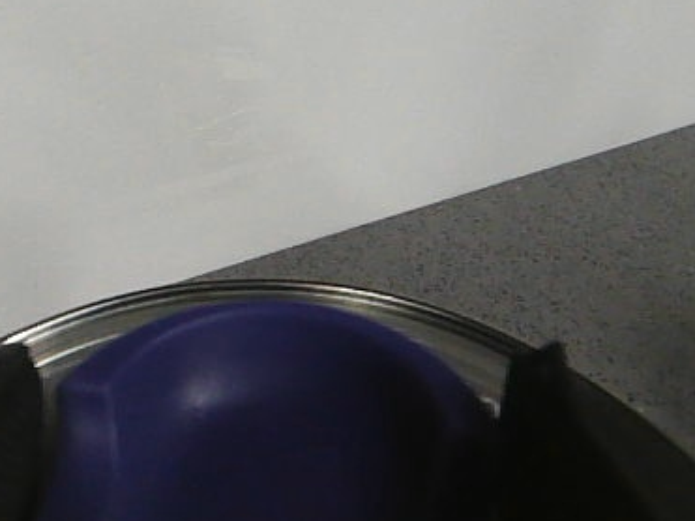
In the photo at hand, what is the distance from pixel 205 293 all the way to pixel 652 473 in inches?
7.90

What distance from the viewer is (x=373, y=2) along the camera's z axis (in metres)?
0.406

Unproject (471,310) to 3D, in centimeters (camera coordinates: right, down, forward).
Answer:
(5.6, 2.2, 43.6)

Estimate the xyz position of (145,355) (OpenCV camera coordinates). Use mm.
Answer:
(-26, 12, 119)

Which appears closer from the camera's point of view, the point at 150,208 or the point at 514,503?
the point at 514,503

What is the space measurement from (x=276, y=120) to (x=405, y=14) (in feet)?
0.255

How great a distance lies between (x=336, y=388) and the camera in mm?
123

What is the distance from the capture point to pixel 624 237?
0.486m

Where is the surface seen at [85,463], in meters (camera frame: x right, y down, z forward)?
(-0.030, 0.023, 0.108)

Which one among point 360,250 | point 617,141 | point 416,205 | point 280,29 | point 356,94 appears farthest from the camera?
point 617,141

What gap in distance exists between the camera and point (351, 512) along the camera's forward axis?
115 millimetres

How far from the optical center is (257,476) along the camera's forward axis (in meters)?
0.117

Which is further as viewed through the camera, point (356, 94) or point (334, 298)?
point (356, 94)

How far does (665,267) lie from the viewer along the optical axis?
1.540 ft

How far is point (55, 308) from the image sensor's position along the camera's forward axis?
412 millimetres

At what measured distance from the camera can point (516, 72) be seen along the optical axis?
479mm

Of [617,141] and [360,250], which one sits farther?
[617,141]

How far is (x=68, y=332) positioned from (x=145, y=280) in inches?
7.36

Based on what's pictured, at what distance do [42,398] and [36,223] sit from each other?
0.948 feet

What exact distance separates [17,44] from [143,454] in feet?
0.857

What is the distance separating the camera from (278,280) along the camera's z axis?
1.305 ft

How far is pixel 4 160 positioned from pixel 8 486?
0.929ft

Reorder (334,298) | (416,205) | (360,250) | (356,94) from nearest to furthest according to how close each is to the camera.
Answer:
(334,298) → (356,94) → (360,250) → (416,205)
